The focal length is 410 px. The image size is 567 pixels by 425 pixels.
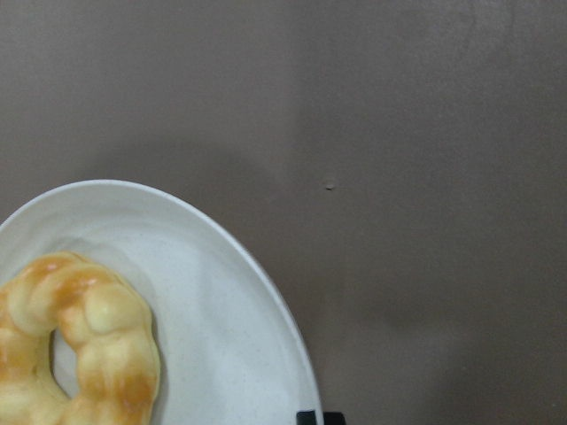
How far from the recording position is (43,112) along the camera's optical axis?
0.884 ft

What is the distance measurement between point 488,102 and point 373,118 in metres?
0.051

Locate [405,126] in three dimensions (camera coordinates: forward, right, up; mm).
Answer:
(195, 58, 41)

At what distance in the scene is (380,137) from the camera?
7.84 inches

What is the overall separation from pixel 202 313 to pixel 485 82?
169 mm

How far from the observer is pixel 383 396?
0.198 meters

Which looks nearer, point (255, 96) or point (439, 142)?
point (439, 142)

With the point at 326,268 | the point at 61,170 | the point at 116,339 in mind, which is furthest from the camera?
the point at 61,170

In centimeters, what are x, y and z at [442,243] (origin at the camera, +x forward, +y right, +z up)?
(19.0, 7.3, -1.5)

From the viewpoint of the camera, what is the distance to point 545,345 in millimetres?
177

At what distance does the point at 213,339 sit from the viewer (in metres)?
0.194

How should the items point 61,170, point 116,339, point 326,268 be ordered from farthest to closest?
point 61,170 → point 326,268 → point 116,339

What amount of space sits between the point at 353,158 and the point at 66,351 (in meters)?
0.175

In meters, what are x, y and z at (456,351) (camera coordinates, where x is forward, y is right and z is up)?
(0.188, 0.079, -0.064)

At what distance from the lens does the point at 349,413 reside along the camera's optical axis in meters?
0.202

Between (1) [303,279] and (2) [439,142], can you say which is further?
(1) [303,279]

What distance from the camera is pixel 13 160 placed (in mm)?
278

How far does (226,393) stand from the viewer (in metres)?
0.190

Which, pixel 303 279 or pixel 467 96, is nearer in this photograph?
pixel 467 96

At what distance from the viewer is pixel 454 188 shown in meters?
0.188

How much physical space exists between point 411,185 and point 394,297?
5.4 centimetres

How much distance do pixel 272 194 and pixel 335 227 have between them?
0.038 metres

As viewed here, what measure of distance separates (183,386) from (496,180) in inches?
6.89
